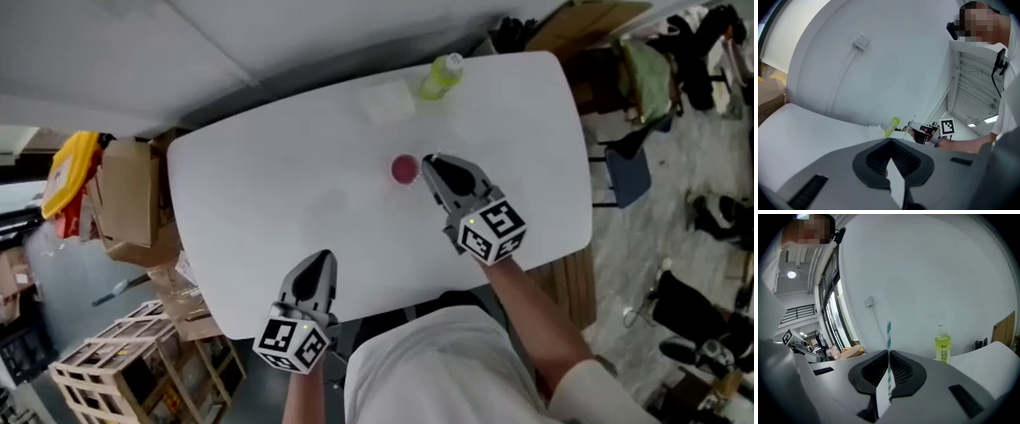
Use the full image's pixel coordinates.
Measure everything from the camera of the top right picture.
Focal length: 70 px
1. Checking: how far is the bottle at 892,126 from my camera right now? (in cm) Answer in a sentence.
From where the picture was taken, the bottle at 892,126 is about 48.9 centimetres away.
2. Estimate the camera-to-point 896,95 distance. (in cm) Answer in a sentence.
The camera sees point 896,95 at a depth of 66.3 centimetres.
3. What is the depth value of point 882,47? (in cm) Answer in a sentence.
The distance between the lens and point 882,47 is 38.4 centimetres.
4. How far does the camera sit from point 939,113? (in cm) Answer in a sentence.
In this image, the depth of point 939,113 is roughly 296.3 centimetres.
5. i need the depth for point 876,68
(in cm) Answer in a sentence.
From the viewpoint of this photo, point 876,68 is 44.4 centimetres away.
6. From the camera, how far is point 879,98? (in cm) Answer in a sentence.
The estimated depth of point 879,98 from the camera is 58.5 centimetres.
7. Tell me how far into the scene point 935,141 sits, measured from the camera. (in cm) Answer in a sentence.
Point 935,141 has a depth from the camera of 19.6 centimetres.
